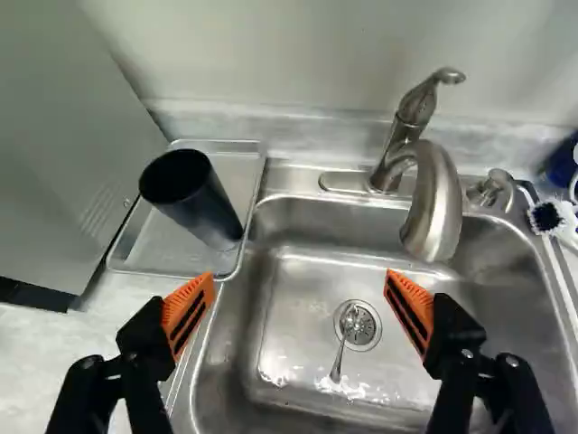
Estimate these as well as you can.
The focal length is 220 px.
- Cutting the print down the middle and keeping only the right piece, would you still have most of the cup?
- no
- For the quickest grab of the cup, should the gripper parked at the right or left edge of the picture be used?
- left
